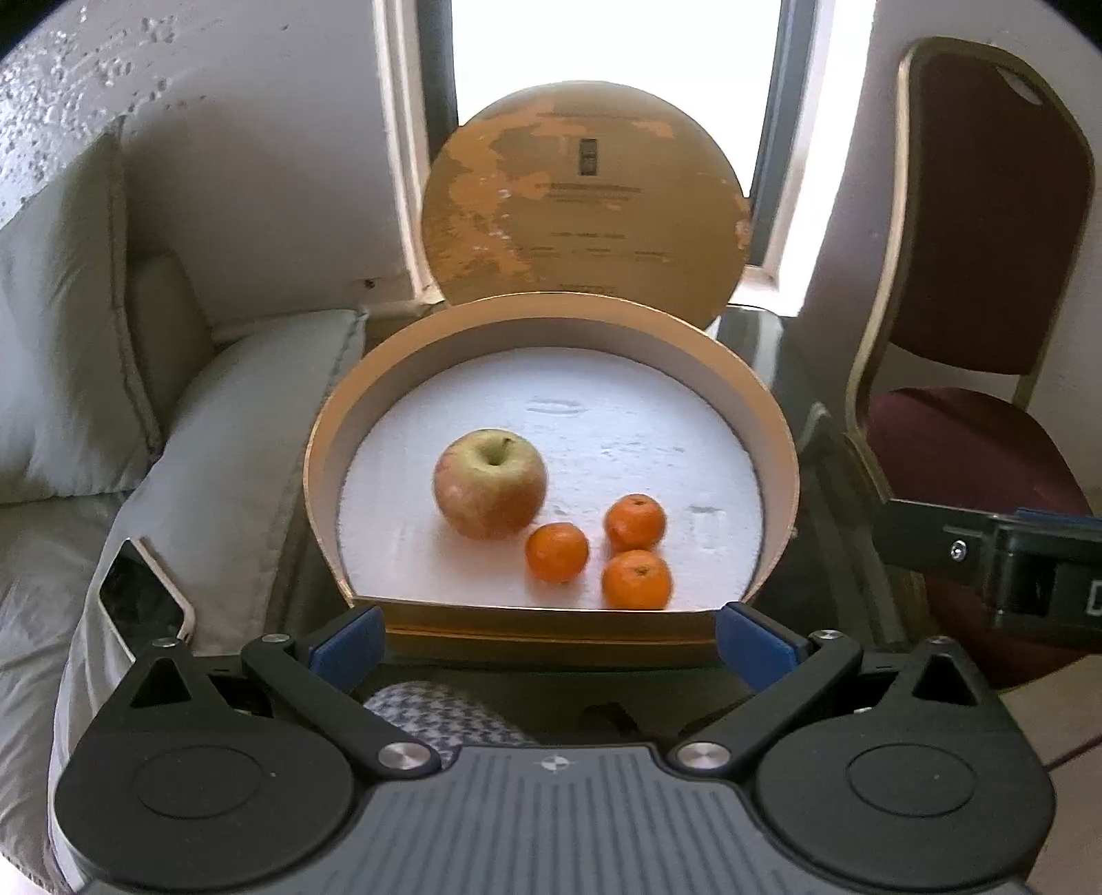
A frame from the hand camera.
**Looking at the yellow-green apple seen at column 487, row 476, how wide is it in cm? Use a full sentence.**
The width of the yellow-green apple seen at column 487, row 476 is 8.6 centimetres.

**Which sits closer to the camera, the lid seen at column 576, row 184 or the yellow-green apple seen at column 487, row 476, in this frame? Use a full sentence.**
Of the lid seen at column 576, row 184 and the yellow-green apple seen at column 487, row 476, the one in front from the camera's view is the yellow-green apple.

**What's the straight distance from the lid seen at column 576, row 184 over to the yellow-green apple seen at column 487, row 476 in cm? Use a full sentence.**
The distance of the lid seen at column 576, row 184 from the yellow-green apple seen at column 487, row 476 is about 38.3 centimetres.

